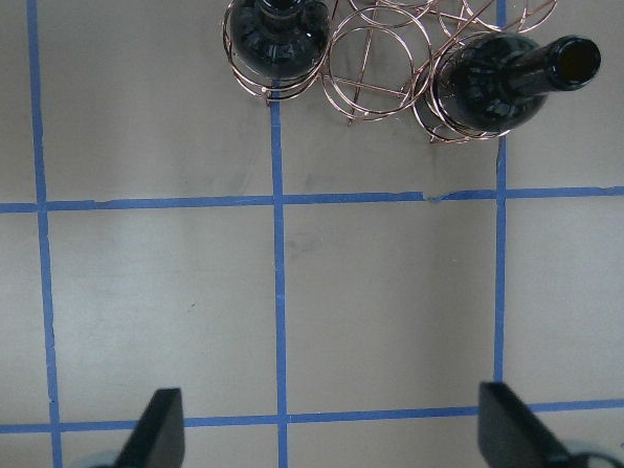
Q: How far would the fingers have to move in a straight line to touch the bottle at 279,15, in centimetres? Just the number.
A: 19
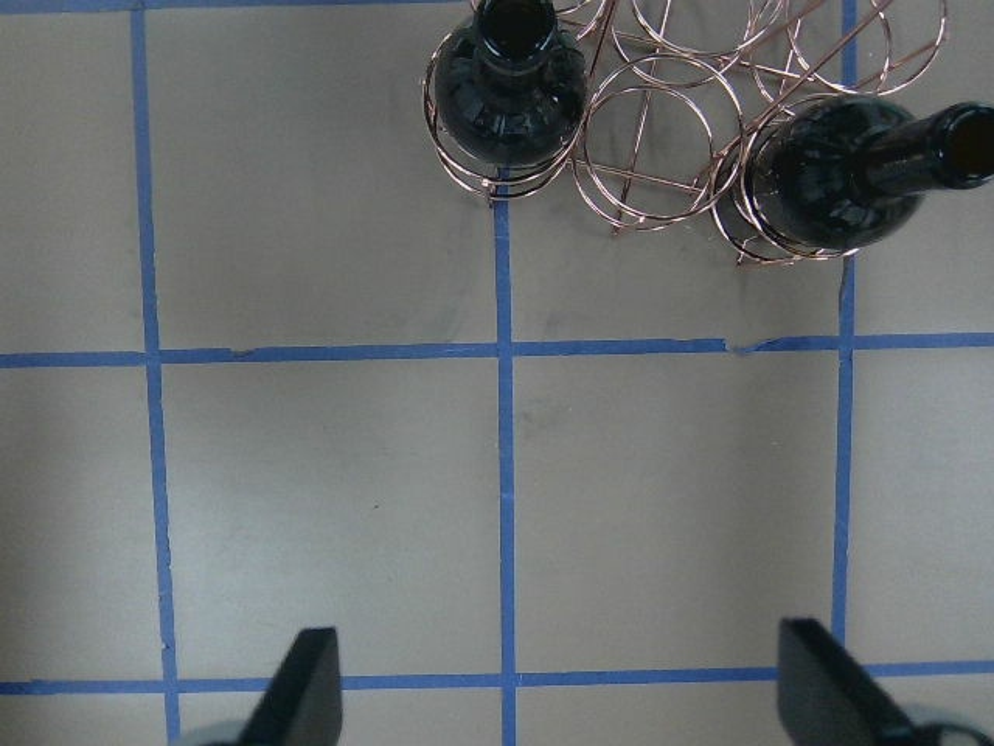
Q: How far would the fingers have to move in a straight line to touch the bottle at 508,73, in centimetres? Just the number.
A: 18
